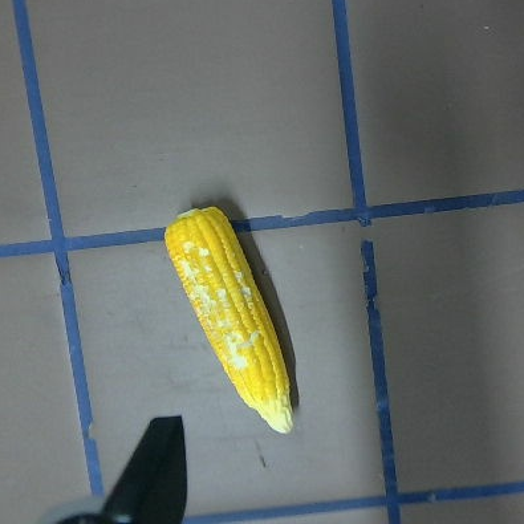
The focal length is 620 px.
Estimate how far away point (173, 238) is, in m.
0.45
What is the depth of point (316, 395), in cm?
50.4
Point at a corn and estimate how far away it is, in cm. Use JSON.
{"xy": [206, 252], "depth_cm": 44.2}
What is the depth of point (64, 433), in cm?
50.5
